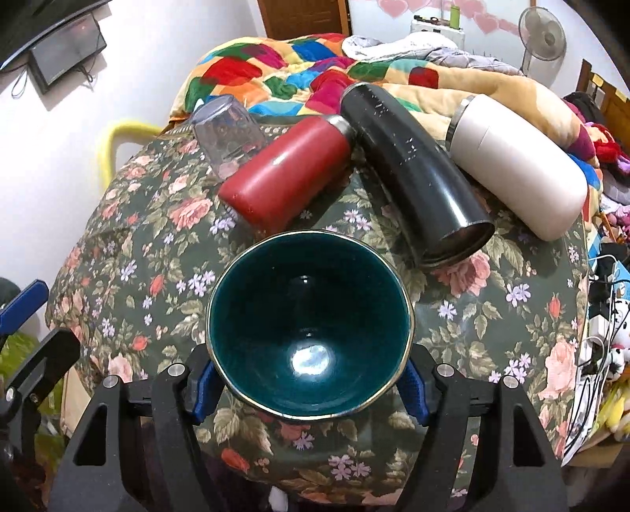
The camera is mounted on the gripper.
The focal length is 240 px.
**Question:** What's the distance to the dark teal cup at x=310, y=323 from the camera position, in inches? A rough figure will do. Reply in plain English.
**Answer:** The distance from the camera to the dark teal cup at x=310, y=323 comes out to 5 inches.

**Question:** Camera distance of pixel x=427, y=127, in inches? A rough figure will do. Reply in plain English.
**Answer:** The camera sees pixel x=427, y=127 at a depth of 15 inches.

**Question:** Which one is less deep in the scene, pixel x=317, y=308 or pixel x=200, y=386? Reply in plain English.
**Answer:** Pixel x=317, y=308 and pixel x=200, y=386 differ in depth, and the closer of them is pixel x=200, y=386.

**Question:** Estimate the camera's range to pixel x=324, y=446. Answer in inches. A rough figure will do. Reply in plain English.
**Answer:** The depth of pixel x=324, y=446 is 5 inches.

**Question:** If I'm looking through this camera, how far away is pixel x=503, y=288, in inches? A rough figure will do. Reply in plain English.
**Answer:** From where the picture was taken, pixel x=503, y=288 is about 6 inches away.

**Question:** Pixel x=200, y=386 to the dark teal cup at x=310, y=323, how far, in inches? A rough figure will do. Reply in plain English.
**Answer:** Going straight from pixel x=200, y=386 to the dark teal cup at x=310, y=323 covers 3 inches.

